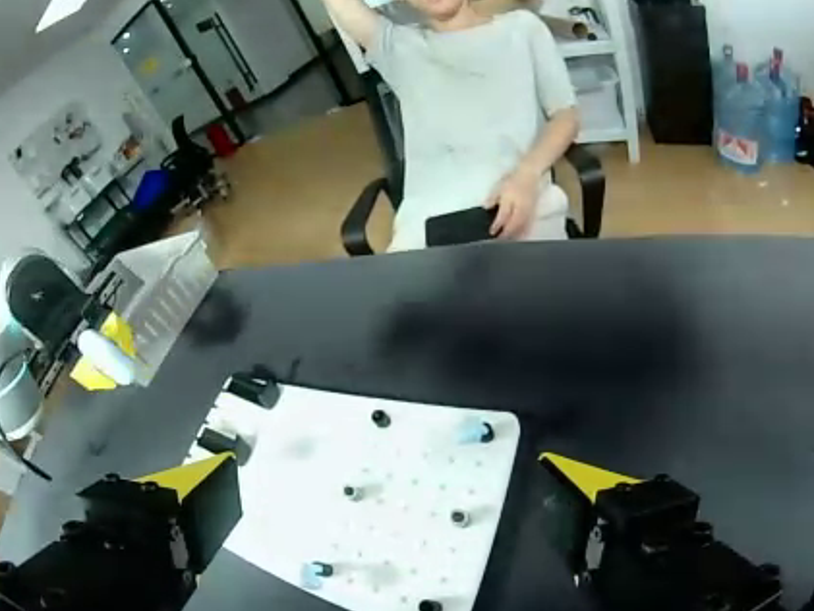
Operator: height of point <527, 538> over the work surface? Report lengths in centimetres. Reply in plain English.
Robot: It's 0.0 cm up.
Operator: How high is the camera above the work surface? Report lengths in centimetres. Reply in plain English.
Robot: The camera is at 25.8 cm.
